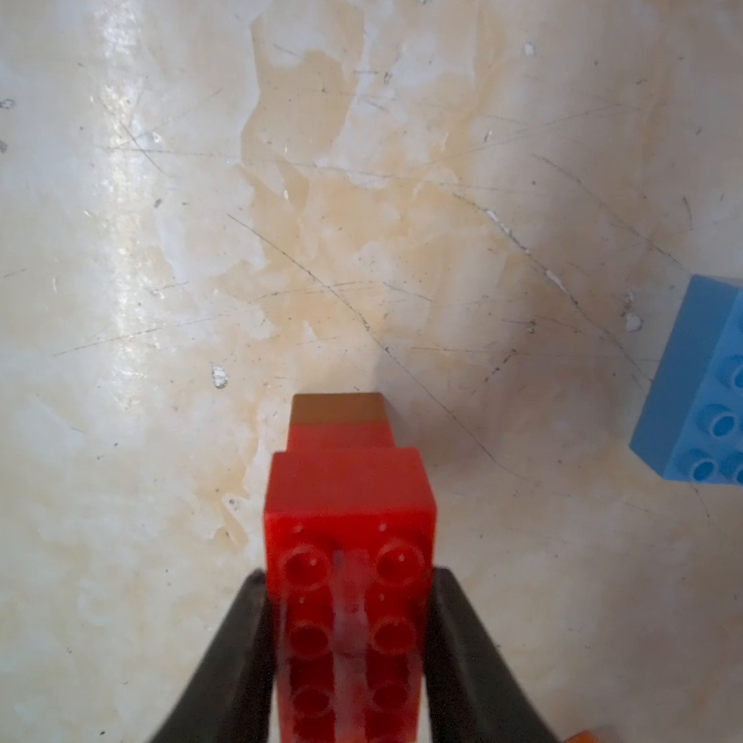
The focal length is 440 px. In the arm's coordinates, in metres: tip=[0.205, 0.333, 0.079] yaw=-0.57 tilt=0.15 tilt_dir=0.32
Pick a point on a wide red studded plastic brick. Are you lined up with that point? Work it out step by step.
Wide red studded plastic brick: at (351, 506)
Going straight down, the gripper lands at: (347, 608)
Error right in the image ≈ 0.001 m
Error up in the image ≈ 0.029 m
Image right, in the arm's axes = (cos(yaw), sin(yaw)) = (cos(-0.57), sin(-0.57)) = (0.842, -0.540)
Image up, in the arm's axes = (-sin(yaw), cos(yaw)) = (0.540, 0.842)
Move = error right · image right + error up · image up = 0.001 · (0.842, -0.540) + 0.029 · (0.540, 0.842) = (0.017, 0.024) m
Target = tip + move = (0.205, 0.333) + (0.017, 0.024) = (0.222, 0.357) m
Length of the move = √(0.017² + 0.024²) = 0.029 m
Lined up (within 0.02 m)? 0.029 ≥ 0.02, so no
